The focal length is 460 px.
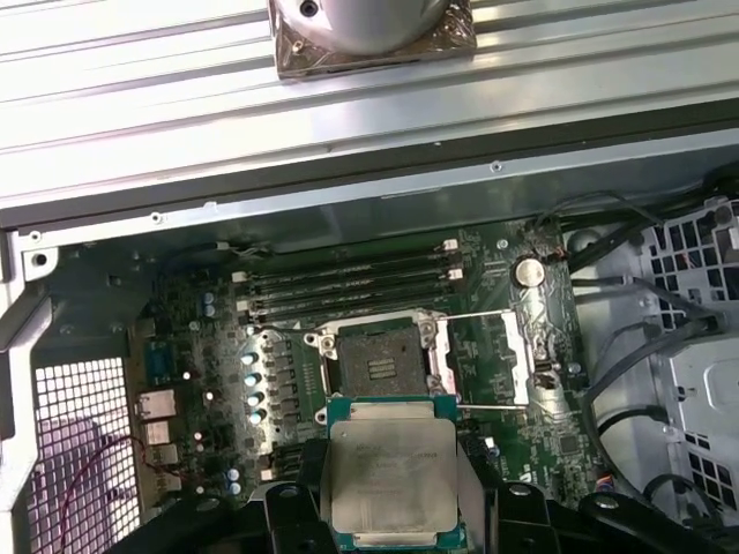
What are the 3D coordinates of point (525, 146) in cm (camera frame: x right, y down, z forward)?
(6.4, -5.4, 18.3)

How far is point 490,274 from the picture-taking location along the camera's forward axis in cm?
32.7

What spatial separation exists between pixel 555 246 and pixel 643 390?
125mm

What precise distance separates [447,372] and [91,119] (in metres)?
0.339

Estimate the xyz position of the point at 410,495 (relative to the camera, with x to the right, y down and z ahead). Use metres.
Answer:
(0.015, 0.073, 0.155)

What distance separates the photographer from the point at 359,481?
0.510ft

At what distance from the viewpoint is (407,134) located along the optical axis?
35.6 cm

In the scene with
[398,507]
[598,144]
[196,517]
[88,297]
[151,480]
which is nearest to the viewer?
[196,517]

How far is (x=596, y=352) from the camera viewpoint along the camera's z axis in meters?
0.335

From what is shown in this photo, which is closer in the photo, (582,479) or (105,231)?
(105,231)

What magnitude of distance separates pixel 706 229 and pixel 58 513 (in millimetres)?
384

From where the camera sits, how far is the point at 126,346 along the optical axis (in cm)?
29.7

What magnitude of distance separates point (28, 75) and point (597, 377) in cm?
50.0

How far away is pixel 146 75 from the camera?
36.7 cm

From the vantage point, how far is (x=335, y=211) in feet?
0.797

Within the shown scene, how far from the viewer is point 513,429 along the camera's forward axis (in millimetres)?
319

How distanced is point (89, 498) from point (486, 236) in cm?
29.1

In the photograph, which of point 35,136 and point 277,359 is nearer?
point 277,359

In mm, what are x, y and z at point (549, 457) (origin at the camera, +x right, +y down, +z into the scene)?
(127, 122, 317)

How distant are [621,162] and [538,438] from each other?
20.8cm

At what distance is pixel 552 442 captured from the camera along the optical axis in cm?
31.8

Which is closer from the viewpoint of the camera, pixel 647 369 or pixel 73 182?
pixel 647 369

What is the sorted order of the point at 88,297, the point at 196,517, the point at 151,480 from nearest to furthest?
the point at 196,517 < the point at 88,297 < the point at 151,480
